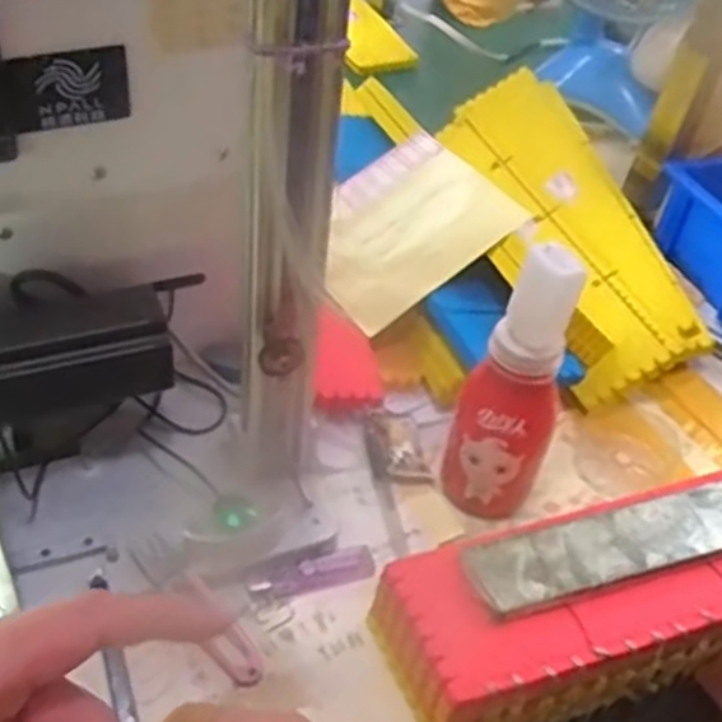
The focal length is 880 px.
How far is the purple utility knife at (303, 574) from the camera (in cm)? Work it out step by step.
Edges: (248, 591), (373, 558)
Real size across the view ≈ 7.8 cm
Size in pixels = sqrt((373 - 248)^2 + (591 - 558)^2) = 129 px
Depth = focal length * real size / size in pixels = 880 * 7.8 / 129 = 53.2 cm
